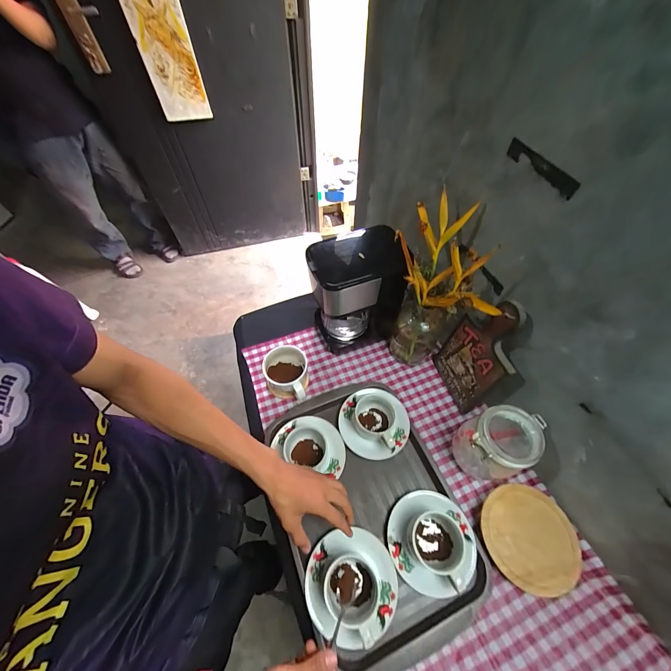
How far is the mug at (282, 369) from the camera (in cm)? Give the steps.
Edges: (285, 344), (285, 399)
Real size ≈ 12.4 cm
Size in the image = 399 - 344 = 55 px
Focal length ≈ 290 px
Depth = focal length * real size / size in the image = 290 * 12.4 / 55 = 65.4 cm
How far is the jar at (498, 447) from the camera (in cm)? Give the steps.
Edges: (451, 443), (546, 443)
Real size ≈ 17.3 cm
Size in the image = 546 - 451 = 95 px
Depth = focal length * real size / size in the image = 290 * 17.3 / 95 = 52.8 cm
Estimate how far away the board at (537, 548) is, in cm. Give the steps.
Edges: (530, 487), (530, 594)
Real size ≈ 18.4 cm
Size in the image = 594 - 487 = 107 px
Depth = focal length * real size / size in the image = 290 * 18.4 / 107 = 49.9 cm
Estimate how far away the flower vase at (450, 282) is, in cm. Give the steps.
Edges: (443, 187), (433, 352)
Real size ≈ 34.4 cm
Size in the image = sqrt((443 - 433)^2 + (352 - 187)^2) = 165 px
Depth = focal length * real size / size in the image = 290 * 34.4 / 165 = 60.5 cm
